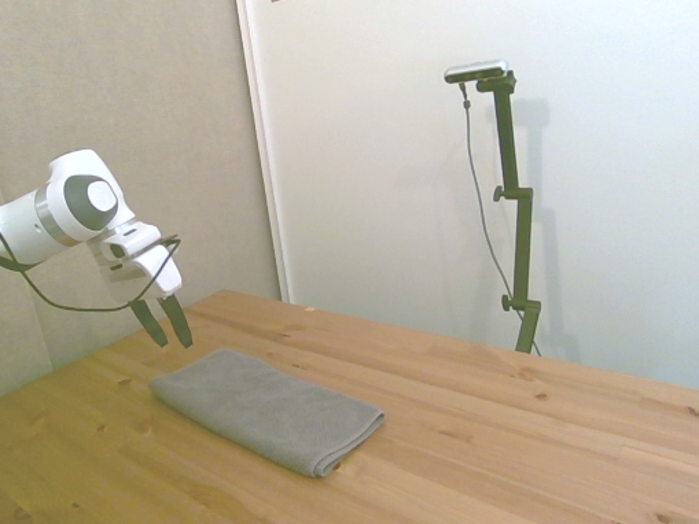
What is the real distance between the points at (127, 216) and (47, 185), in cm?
13.3
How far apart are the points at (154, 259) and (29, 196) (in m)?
0.189
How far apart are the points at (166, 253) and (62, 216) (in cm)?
15.9
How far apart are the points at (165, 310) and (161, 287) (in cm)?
6.4
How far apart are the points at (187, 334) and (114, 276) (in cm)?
16.1
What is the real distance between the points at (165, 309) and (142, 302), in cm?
9.4
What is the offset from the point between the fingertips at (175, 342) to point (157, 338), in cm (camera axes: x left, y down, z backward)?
3.6, -0.3, -2.2
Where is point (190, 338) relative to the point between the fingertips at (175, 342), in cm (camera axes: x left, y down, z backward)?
-3.2, -1.4, 3.4
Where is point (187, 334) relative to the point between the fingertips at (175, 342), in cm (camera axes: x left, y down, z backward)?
-2.9, -2.1, 3.8
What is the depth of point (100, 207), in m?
0.758
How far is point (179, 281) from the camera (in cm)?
82.3
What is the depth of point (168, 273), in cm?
81.4
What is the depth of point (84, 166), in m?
0.800
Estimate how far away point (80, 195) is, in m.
0.733
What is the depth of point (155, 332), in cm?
93.6
